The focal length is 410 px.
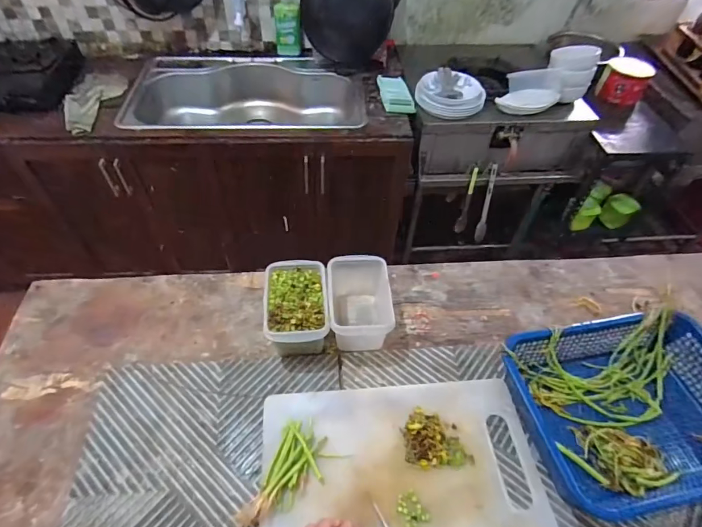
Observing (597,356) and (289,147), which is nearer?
(597,356)

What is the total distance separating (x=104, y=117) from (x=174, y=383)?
109.5cm

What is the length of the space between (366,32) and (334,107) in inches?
11.17

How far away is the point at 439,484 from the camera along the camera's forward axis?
1.906 feet

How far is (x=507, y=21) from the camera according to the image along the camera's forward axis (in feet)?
5.284

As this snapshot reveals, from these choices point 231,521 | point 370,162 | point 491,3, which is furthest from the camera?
point 491,3

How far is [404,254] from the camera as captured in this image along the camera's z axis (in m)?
1.766

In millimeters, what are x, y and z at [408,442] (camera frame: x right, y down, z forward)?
(85, 269, 613)

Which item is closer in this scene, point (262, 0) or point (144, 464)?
point (144, 464)

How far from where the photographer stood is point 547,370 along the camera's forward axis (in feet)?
2.220

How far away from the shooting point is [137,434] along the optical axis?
609 mm

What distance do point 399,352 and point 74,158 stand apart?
1289 mm

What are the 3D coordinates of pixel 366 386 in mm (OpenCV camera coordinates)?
(24, 206, 678)

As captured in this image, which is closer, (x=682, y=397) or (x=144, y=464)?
(x=144, y=464)

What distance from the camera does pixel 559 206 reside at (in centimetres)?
156.1

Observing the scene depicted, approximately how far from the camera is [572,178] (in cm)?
148.6

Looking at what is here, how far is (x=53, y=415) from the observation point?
0.633m

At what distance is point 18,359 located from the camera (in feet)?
2.227

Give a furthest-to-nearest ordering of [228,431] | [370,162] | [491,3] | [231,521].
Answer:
[491,3], [370,162], [228,431], [231,521]

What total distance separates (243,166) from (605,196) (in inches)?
53.32

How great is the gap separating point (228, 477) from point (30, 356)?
42.1 centimetres

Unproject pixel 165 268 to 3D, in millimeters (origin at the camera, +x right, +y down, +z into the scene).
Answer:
(-780, 22, 1687)

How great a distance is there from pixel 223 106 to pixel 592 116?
1355 mm
